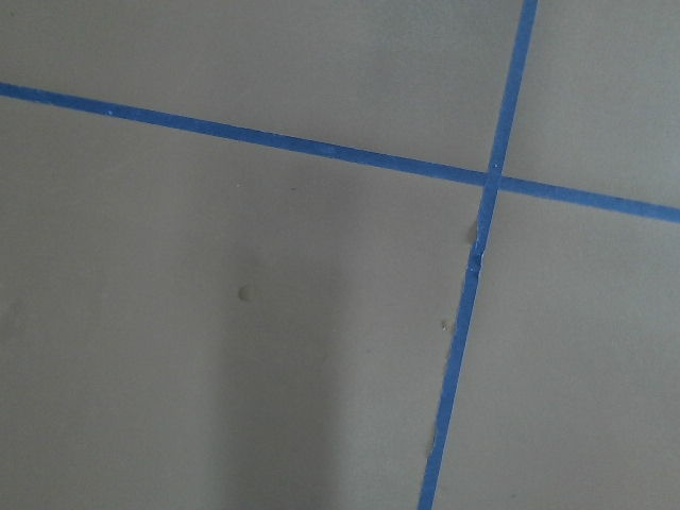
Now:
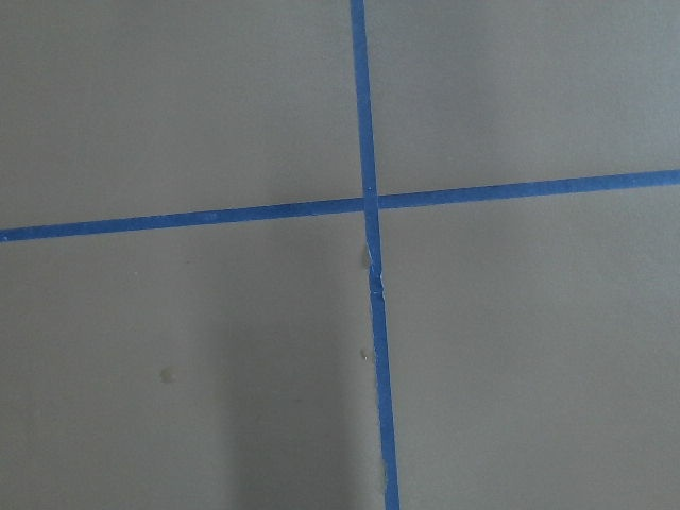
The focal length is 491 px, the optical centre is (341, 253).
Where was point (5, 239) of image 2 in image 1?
[110, 114]
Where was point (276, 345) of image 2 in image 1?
[361, 294]
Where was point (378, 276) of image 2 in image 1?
[479, 254]
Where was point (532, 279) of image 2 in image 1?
[627, 298]
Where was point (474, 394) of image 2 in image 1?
[538, 390]
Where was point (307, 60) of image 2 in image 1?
[469, 16]
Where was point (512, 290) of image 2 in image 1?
[604, 303]
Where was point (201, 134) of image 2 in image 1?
[339, 62]
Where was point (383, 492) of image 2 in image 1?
[426, 456]
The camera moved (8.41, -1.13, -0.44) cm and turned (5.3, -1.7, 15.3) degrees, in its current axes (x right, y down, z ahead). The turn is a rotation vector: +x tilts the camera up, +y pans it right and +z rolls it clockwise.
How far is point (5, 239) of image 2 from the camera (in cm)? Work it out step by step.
Match in image 1: (110, 114)
Lens distortion: small
Corrected for the turn = (110, 114) rotated by (-5.3, 1.7, -15.3) degrees = (109, 224)
Shift in x = 109 - 5 = 104 px
Pixels from centre = 109 - 341 = -232 px
Depth = (focal length * move right - pixels from centre * move ahead) / shift = (491 * 8.41 - (-232) * (-0.44)) / 104 = (4129.31 - 102.08) / 104 = 4027.23 / 104 = 38.7 cm
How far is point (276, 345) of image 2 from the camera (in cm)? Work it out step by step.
Match in image 1: (361, 294)
Lens distortion: small
Corrected for the turn = (361, 294) rotated by (-5.3, 1.7, -15.3) degrees = (392, 331)
Shift in x = 392 - 276 = 116 px
Pixels from centre = 392 - 341 = 51 px
Depth = (focal length * move right - pixels from centre * move ahead) / shift = (491 * 8.41 - 51 * (-0.44)) / 116 = (4129.31 - (-22.44)) / 116 = 4151.75 / 116 = 35.8 cm
